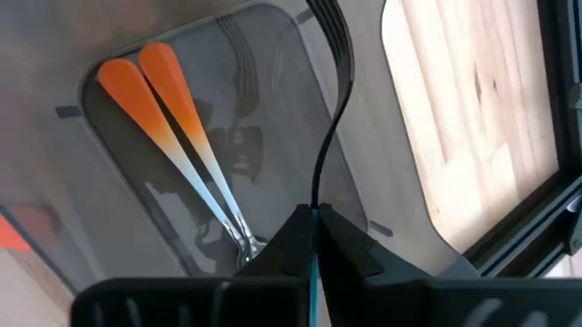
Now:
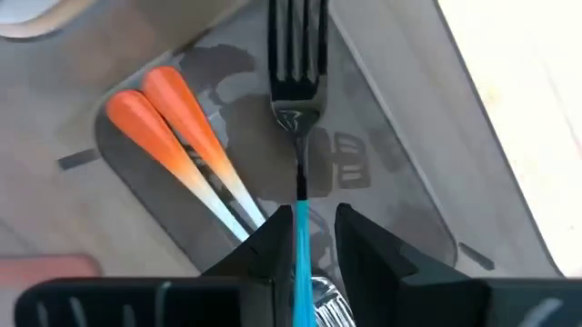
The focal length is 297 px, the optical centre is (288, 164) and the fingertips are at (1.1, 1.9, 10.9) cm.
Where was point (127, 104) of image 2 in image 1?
[123, 74]
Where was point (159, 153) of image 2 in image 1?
[145, 121]
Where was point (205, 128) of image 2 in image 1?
[190, 104]
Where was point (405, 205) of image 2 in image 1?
[331, 179]
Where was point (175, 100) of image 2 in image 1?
[170, 78]
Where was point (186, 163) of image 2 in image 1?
[170, 130]
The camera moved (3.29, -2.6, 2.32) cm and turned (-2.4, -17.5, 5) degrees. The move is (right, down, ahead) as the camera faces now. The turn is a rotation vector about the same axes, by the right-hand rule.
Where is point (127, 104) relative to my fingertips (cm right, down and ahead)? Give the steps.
In image 1: (123, 74)
Lens distortion: small
Corrected for the turn = (123, 74) rotated by (2.4, 17.5, -5) degrees = (219, 81)
Disparity in x = 219 - 127 = 92 px
Pixels from centre = 219 - 288 = -69 px
Depth = (focal length * move right - pixels from centre * move ahead) / disparity = (297 * 3.29 - (-69) * 2.32) / 92 = (977.13 - (-160.08)) / 92 = 1137.21 / 92 = 12.4 cm
Right of the camera = (x - centre x) * depth / focal length = (127 - 288) * 12.4 / 297 = -6.7 cm
Down from the camera = (y - centre y) * depth / focal length = (104 - 164) * 12.4 / 297 = -2.5 cm
From the fingertips = (right, down, depth) - fingertips = (-6.7, -2.5, 12.4) - (1.1, 1.9, 10.9) = (-7.8, -4.4, 1.5) cm
Is that point where the fingertips would close? no
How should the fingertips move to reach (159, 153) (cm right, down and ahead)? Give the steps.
In image 1: (145, 121)
Lens distortion: small
Corrected for the turn = (145, 121) rotated by (2.4, 17.5, -5) degrees = (241, 121)
Disparity in x = 241 - 159 = 82 px
Pixels from centre = 241 - 288 = -47 px
Depth = (focal length * move right - pixels from centre * move ahead) / disparity = (297 * 3.29 - (-47) * 2.32) / 82 = (977.13 - (-109.04)) / 82 = 1086.17 / 82 = 13.2 cm
Right of the camera = (x - centre x) * depth / focal length = (159 - 288) * 13.2 / 297 = -5.7 cm
Down from the camera = (y - centre y) * depth / focal length = (153 - 164) * 13.2 / 297 = -0.5 cm
From the fingertips = (right, down, depth) - fingertips = (-5.7, -0.5, 13.2) - (1.1, 1.9, 10.9) = (-6.8, -2.4, 2.3) cm
Is that point where the fingertips would close? no
